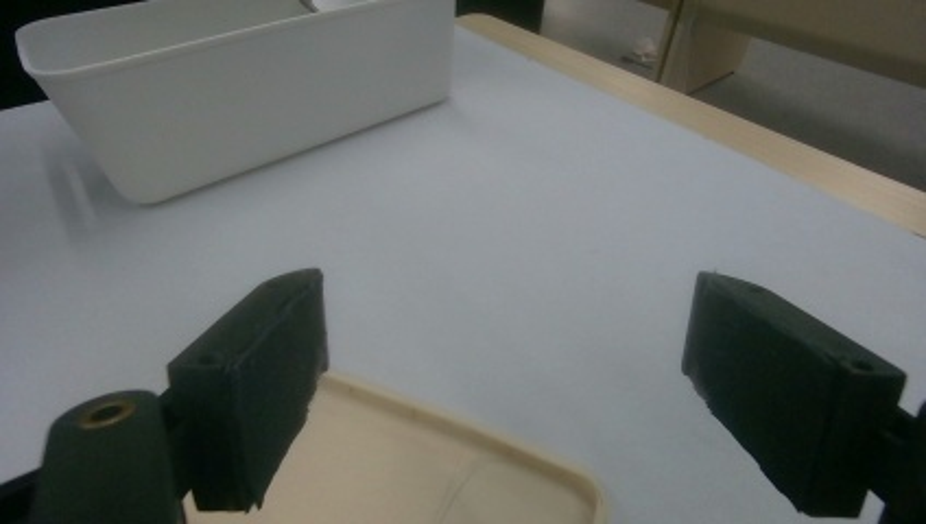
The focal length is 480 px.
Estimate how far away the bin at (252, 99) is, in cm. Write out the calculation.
True size ≈ 25.4 cm
Edge pixels: (65, 117), (450, 48)
Size in the image = √((450 - 65)² + (117 - 48)²) = 391 px
Distance from the camera = focal length · true size / size in the image = 480 · 25.4 / 391 = 31.2 cm
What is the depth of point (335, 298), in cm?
25.8
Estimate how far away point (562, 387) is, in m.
0.220
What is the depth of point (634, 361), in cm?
22.9
